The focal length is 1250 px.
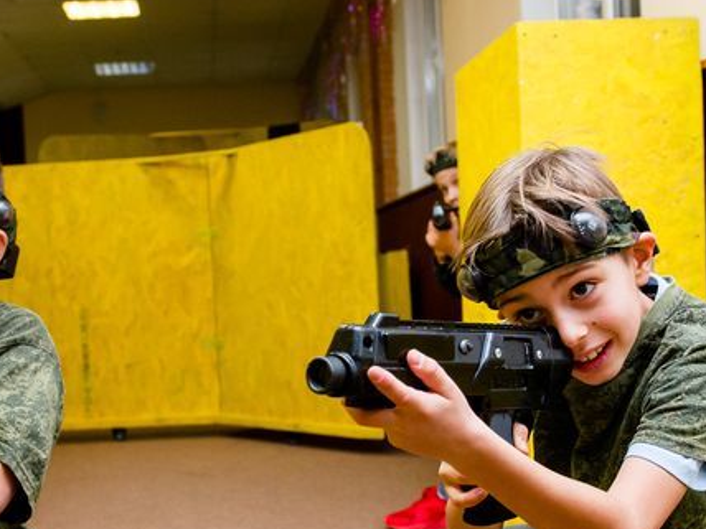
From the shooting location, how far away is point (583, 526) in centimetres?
121

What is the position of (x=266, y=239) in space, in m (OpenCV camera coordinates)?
(-0.40, -0.11, 5.82)

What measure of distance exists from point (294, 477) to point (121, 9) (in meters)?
6.32

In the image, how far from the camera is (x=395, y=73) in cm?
772

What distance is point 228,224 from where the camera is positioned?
6.09 m

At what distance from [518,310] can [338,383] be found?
1.18 ft

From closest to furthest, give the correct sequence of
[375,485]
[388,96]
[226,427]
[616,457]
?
[616,457] → [375,485] → [226,427] → [388,96]

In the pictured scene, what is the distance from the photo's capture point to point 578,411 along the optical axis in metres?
1.53

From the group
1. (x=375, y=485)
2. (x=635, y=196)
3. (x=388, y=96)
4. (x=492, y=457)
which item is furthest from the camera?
(x=388, y=96)

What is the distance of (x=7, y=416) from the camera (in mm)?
1444

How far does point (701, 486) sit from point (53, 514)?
3.37 meters

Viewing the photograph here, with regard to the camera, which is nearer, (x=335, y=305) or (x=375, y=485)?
(x=375, y=485)

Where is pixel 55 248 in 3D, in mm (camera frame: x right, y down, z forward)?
(-1476, -79, 6162)

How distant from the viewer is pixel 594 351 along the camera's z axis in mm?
1430

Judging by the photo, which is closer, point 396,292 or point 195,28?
point 396,292

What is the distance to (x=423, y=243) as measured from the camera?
616cm

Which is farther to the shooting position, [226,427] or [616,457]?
[226,427]

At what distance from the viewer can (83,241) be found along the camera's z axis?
20.3 ft

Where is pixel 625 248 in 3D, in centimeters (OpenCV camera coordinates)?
(30, -2, 142)

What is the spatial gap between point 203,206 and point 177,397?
0.97 m

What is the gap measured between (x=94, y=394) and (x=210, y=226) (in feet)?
3.41

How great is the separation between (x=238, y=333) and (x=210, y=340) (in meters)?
0.23

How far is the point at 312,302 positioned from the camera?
551 cm
